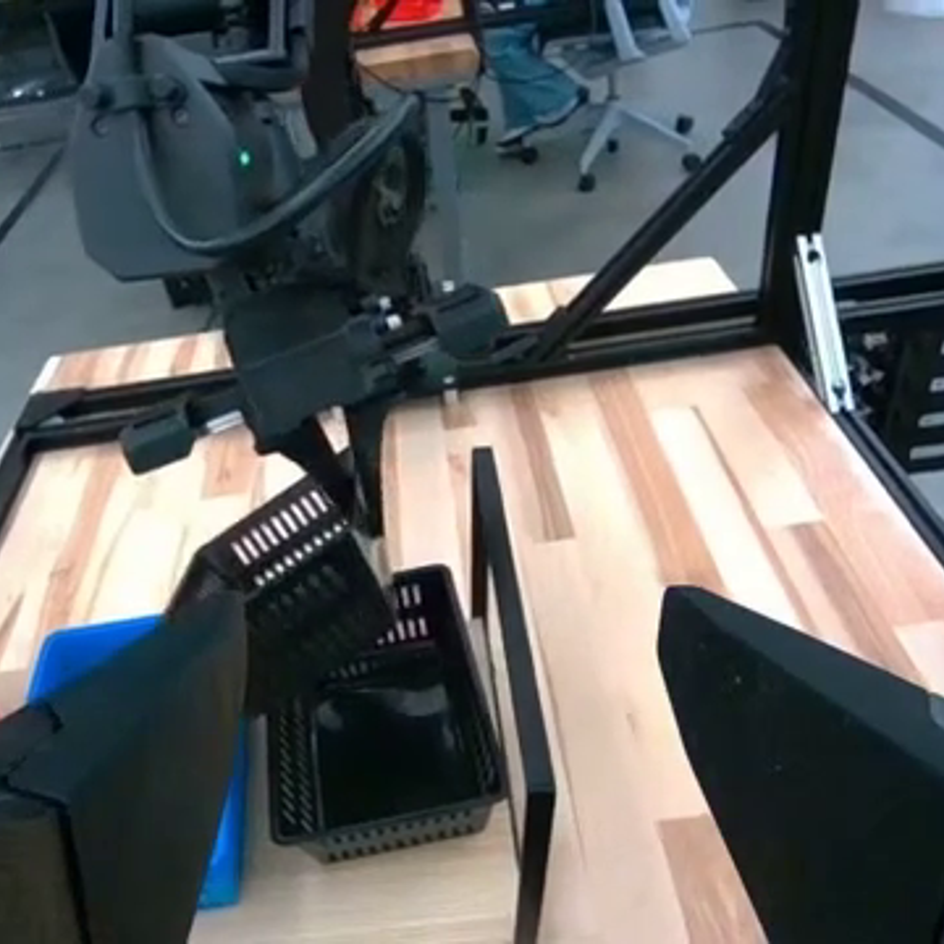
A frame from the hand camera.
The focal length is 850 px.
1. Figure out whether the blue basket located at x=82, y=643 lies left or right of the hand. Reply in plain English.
For the blue basket located at x=82, y=643, it's left.
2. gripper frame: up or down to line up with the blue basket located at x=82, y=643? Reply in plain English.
For pointing at the blue basket located at x=82, y=643, the required vertical shift in the tool frame is down.
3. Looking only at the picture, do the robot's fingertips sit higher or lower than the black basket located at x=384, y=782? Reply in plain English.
The robot's fingertips are higher in the picture.
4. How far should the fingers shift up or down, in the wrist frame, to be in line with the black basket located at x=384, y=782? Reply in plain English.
Around 10.2 inches down, I think.
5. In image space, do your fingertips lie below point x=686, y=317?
Yes.
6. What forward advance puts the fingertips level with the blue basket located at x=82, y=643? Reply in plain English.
About 13.2 inches along the axis.
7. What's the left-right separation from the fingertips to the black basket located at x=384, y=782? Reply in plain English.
Roughly 0.2 inches left for the black basket located at x=384, y=782.
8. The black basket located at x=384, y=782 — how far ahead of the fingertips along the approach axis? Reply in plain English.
11.2 inches more.
